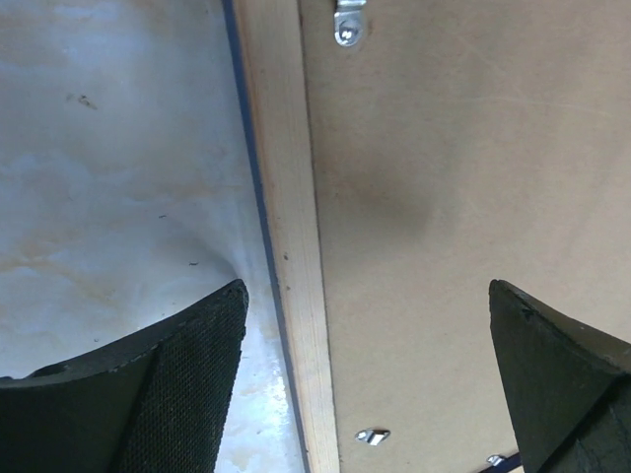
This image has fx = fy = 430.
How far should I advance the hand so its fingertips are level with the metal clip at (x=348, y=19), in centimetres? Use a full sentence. Depth-wise, along the approach, the metal clip at (x=348, y=19) lies in front of the fingers by 3.9 cm.
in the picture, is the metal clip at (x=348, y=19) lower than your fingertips No.
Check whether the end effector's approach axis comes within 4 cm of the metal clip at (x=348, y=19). no
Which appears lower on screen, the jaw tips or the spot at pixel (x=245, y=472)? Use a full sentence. The spot at pixel (x=245, y=472) is lower in the picture.
